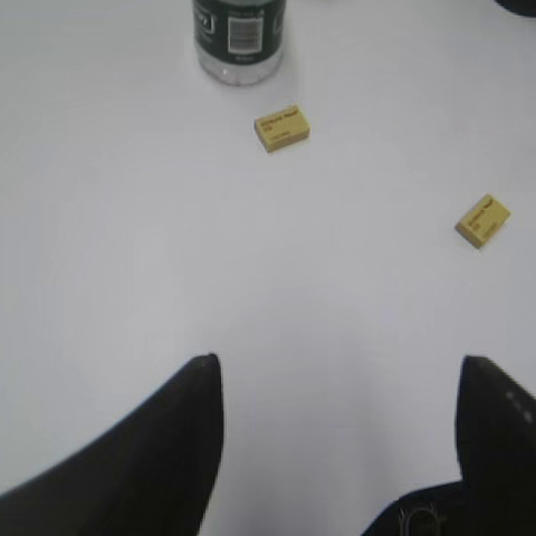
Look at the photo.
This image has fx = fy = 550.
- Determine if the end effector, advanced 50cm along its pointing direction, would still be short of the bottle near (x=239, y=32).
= no
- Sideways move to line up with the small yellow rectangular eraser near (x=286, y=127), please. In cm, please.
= left 3.1
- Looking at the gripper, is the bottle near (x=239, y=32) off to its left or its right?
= left
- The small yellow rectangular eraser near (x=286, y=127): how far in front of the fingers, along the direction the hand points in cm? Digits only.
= 26.4
